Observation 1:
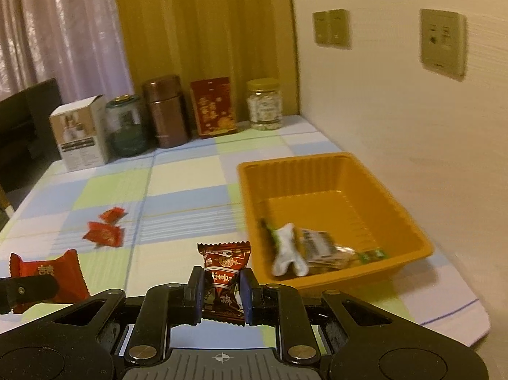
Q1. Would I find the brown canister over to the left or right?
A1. Left

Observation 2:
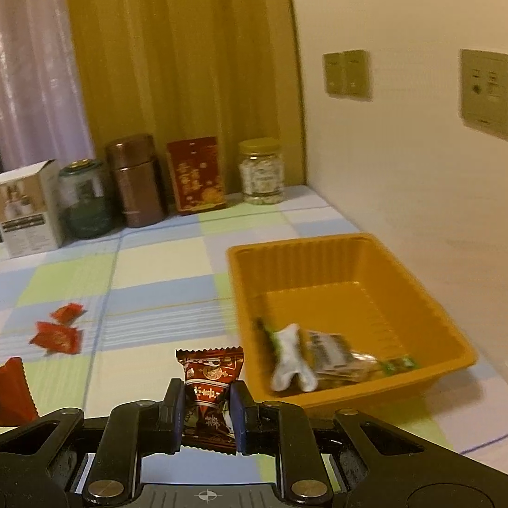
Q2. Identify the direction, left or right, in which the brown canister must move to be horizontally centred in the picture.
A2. Right

